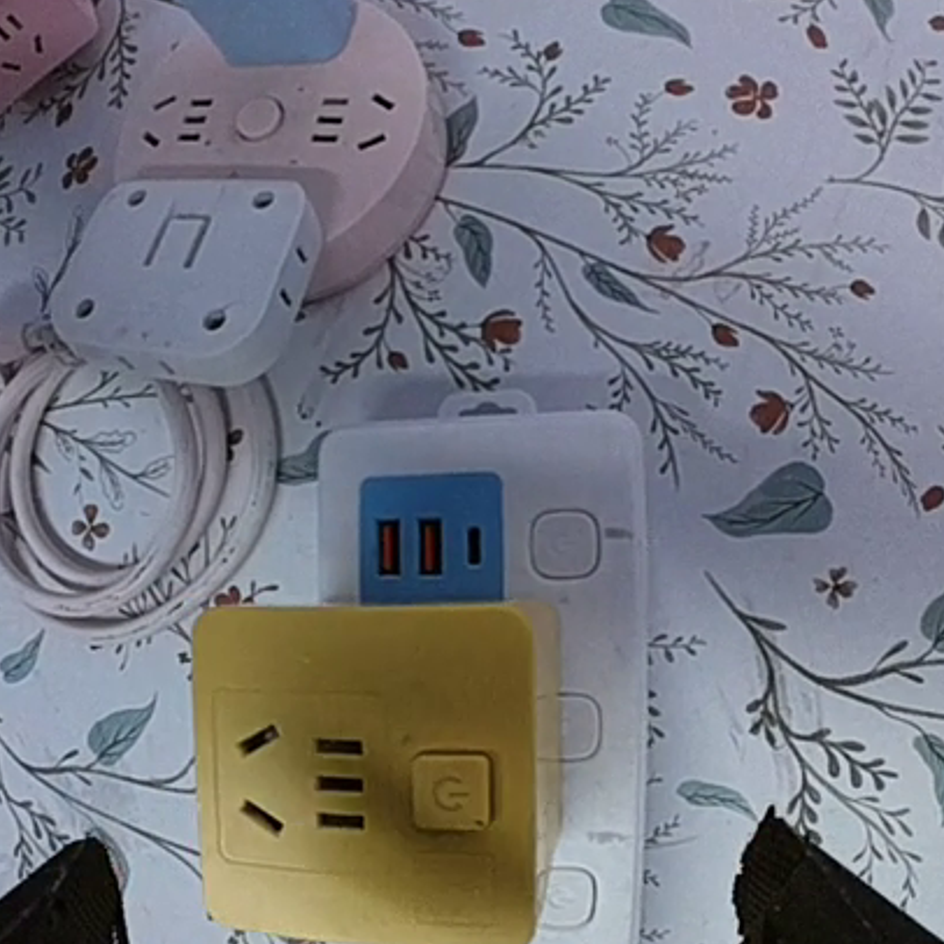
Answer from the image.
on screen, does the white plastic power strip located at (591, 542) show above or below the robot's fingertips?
In the picture, the white plastic power strip located at (591, 542) is above the robot's fingertips.
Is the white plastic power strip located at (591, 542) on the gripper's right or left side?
To center on the white plastic power strip located at (591, 542), the arm must translate right.
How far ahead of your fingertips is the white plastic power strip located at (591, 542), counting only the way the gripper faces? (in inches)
The white plastic power strip located at (591, 542) lies ahead of the gripper tips, along the gripper axis, by 3.6 inches.
